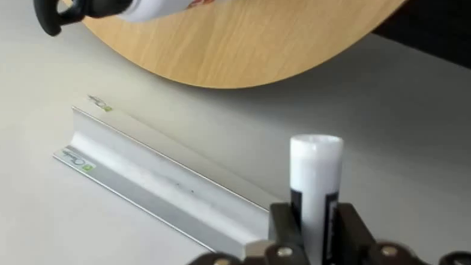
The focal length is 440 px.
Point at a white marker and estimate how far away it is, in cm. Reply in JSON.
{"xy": [315, 149], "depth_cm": 15.9}
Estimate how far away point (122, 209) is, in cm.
44.3
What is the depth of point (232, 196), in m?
0.410
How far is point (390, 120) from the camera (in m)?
0.720
